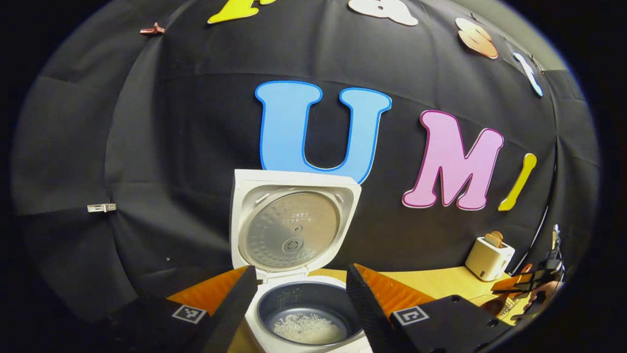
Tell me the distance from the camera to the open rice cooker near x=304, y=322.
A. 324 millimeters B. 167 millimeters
A.
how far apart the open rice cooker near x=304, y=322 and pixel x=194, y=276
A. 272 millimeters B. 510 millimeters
B.
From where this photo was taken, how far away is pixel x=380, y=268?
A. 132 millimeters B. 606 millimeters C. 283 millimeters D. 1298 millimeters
B.
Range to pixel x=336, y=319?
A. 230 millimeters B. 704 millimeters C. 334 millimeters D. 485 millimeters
C.
